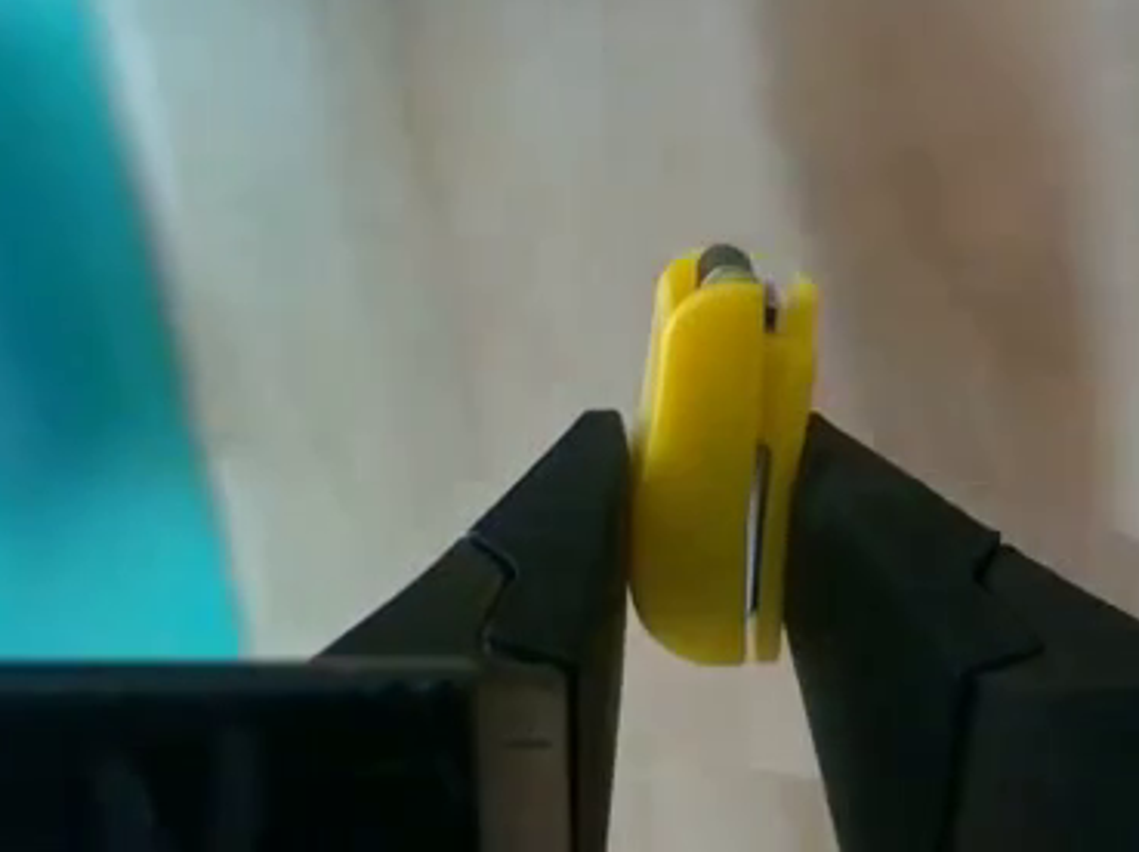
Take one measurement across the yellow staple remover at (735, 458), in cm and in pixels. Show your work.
True size ≈ 1.5 cm
Opposite edges: (631, 445), (796, 467)
Size in the image = √((796 − 631)² + (467 − 445)²) = 166 px
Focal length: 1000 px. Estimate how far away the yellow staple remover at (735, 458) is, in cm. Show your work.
Depth = focal length × true size / size in the image = 1000 × 1.5 / 166 = 9.0 cm
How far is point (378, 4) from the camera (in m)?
0.184
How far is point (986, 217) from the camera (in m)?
0.146
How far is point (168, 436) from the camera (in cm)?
23.7
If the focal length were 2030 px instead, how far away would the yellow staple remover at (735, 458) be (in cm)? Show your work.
Depth = focal length × true size / size in the image = 2030 × 1.5 / 166 = 18.3 cm
